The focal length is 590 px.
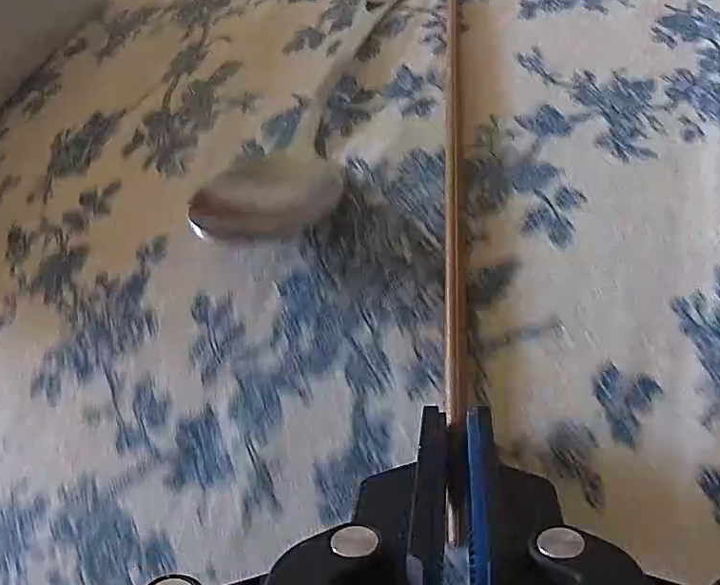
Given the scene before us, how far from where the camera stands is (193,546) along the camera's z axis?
12.4 centimetres

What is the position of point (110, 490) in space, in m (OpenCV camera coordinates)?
(-0.065, 0.049, 0.134)

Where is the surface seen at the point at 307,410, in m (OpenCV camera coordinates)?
(-0.013, 0.028, 0.138)

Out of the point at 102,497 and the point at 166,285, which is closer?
the point at 102,497

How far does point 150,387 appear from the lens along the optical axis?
0.15 metres

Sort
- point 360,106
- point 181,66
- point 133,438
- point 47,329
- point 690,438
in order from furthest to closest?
point 181,66
point 360,106
point 47,329
point 133,438
point 690,438

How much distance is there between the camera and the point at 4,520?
0.436 feet

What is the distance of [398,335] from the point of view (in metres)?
0.14

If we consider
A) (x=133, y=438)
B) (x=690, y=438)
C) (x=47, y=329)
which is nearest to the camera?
(x=690, y=438)

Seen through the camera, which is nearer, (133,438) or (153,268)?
(133,438)

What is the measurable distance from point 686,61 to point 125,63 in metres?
0.23

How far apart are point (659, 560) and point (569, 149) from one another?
0.12m

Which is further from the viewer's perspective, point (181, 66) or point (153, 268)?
point (181, 66)

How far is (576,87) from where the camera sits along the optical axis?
182mm

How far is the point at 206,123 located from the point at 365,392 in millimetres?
118

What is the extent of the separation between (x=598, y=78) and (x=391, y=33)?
8.1 centimetres

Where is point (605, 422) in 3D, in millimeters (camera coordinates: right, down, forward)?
(55, 30, 123)

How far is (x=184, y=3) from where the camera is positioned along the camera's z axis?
25.4cm

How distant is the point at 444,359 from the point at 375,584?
7.0 cm

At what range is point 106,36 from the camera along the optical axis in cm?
25.2

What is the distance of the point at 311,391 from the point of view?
0.14 meters

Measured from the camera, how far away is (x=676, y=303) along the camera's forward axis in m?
0.14
